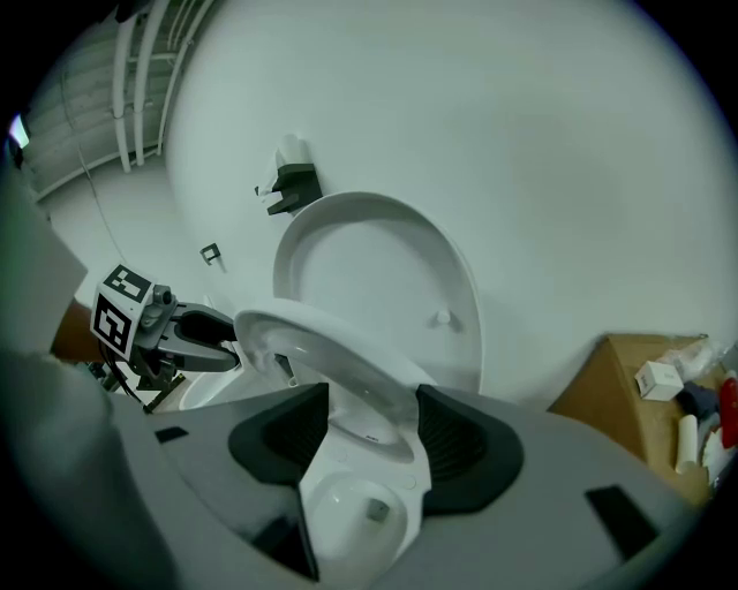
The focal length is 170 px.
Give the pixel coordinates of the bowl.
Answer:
(347, 508)

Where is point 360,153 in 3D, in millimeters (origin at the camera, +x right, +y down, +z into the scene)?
(-28, -332, 324)

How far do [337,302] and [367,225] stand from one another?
139mm

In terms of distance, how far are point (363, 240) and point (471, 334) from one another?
0.621 feet

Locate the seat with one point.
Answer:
[336,358]

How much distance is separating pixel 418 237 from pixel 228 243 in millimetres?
1151

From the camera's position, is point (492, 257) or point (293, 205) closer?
point (492, 257)

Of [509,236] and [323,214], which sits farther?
[509,236]

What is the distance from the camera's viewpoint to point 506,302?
352 millimetres

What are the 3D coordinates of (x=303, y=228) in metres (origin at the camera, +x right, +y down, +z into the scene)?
(-0.110, -0.116, 0.257)

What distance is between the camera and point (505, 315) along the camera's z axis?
0.368 metres

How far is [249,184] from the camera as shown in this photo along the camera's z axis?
0.520 meters

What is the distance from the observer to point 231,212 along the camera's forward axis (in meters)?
0.673

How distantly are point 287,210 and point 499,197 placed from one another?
56.3 centimetres

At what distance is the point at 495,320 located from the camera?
388 mm

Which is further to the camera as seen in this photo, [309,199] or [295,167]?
[309,199]

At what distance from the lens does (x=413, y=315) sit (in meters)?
0.244

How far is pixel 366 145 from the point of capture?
30.9cm

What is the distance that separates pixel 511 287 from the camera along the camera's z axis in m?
0.329
